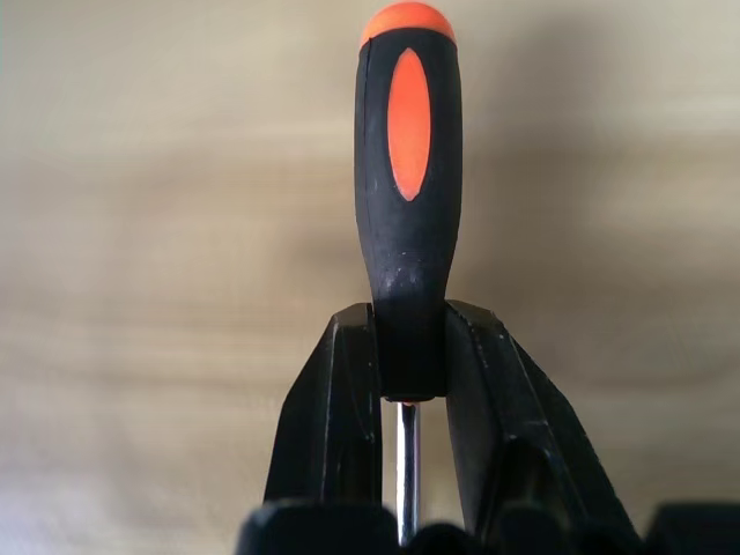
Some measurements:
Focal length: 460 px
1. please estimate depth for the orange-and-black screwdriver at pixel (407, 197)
8.8cm
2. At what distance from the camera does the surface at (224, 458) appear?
14.6cm
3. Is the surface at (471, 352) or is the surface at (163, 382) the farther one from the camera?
The surface at (163, 382)
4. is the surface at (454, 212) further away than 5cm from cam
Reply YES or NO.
YES
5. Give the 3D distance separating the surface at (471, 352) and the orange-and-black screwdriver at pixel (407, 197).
3.2cm
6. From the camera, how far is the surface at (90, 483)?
15.5cm
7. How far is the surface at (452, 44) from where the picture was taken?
9.3cm
